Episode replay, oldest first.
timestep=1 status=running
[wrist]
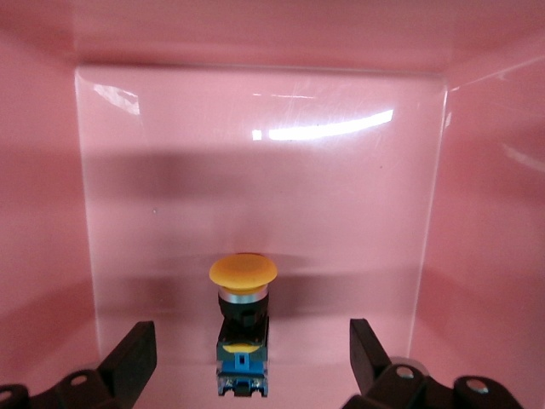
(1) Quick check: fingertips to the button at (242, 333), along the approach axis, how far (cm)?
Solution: 2.3 cm
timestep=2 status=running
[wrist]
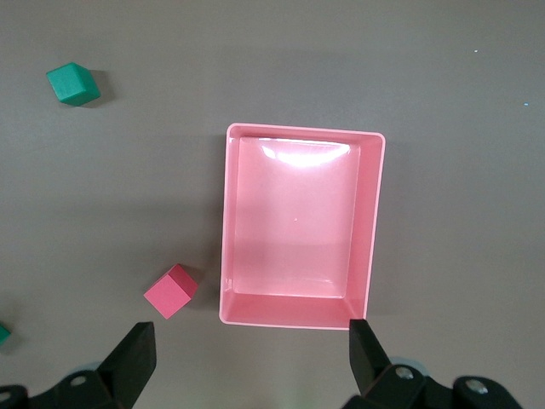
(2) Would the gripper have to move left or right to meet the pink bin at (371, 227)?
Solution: Right
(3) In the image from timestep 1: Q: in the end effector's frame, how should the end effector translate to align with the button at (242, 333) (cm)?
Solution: 0.7 cm to the left, 1.6 cm down
